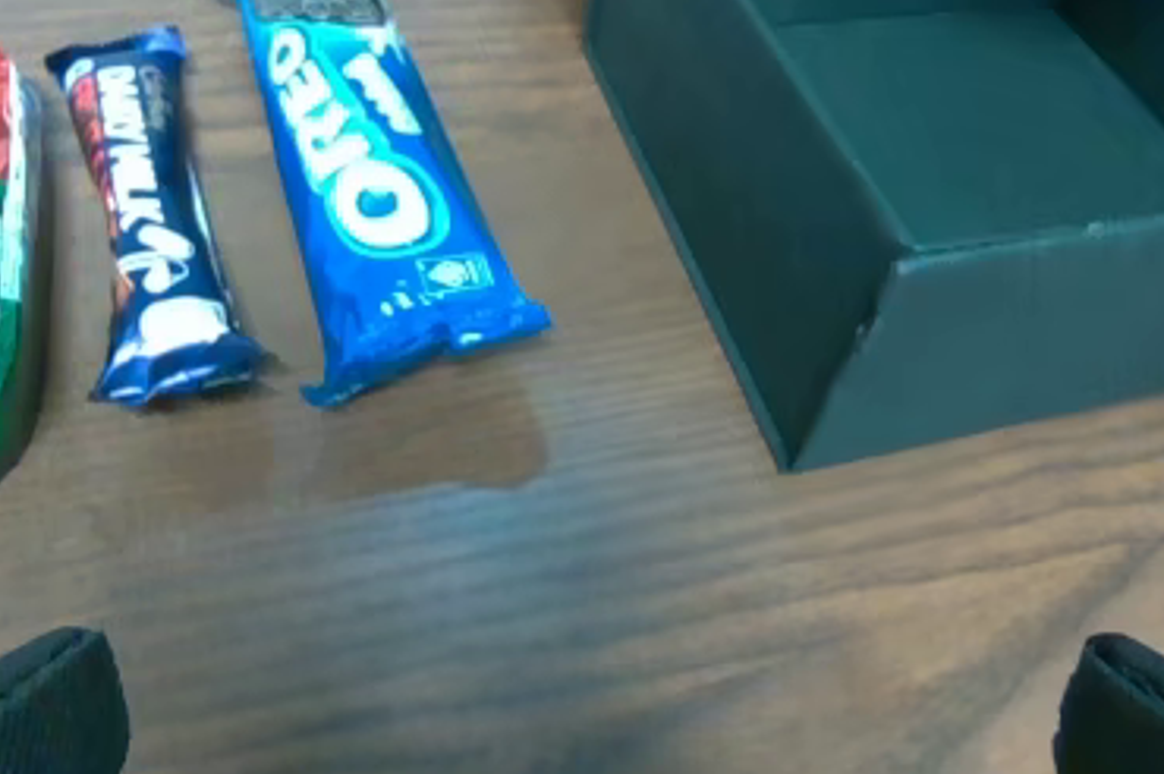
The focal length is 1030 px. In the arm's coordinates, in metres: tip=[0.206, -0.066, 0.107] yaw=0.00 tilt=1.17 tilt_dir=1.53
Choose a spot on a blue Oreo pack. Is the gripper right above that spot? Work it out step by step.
Blue Oreo pack: pixel (419, 297)
Going straight down, the gripper lands: below the image
Error right in the image ≈ -0.028 m
Error up in the image ≈ 0.123 m
Image right, in the arm's axes = (cos(yaw), sin(yaw)) = (cos(0.00), sin(0.00)) = (1.000, 0.000)
Image up, in the arm's axes = (-sin(yaw), cos(yaw)) = (0.000, 1.000)
Move = error right × image right + error up × image up = -0.028 × (1.000, 0.000) + 0.123 × (0.000, 1.000) = (-0.028, 0.123) m
Goal = tip + move = (0.206, -0.066) + (-0.028, 0.123) = (0.178, 0.057) m
Distance to move = √((-0.028)² + 0.123²) = 0.126 m
Lined up (within 0.02 m)? 0.126 ≥ 0.02, so no
